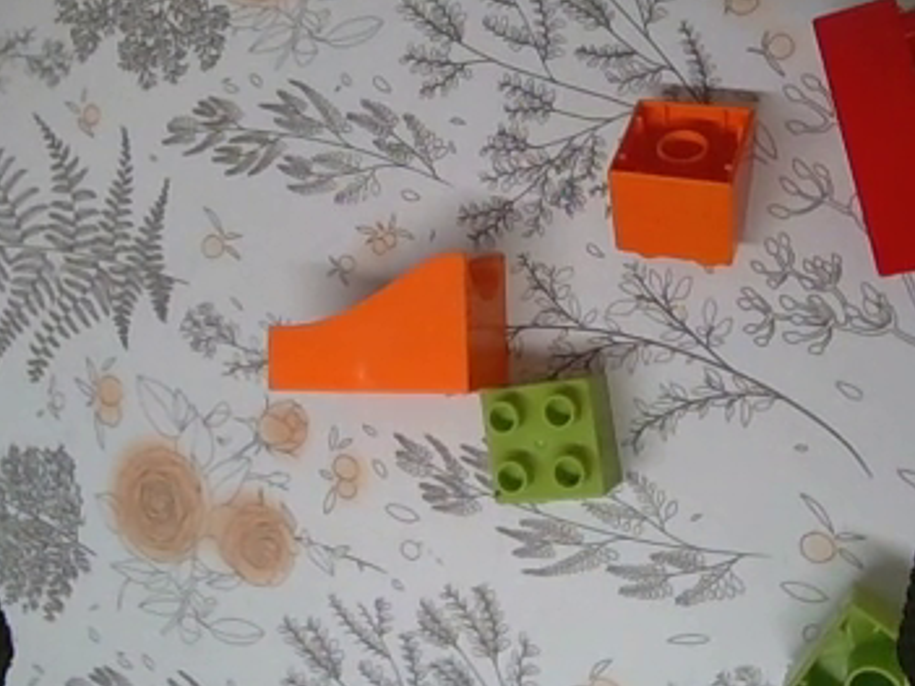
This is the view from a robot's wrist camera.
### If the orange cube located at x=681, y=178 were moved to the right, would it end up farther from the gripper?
Yes

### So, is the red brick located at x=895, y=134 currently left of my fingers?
No

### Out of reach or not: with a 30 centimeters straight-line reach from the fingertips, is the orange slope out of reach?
No

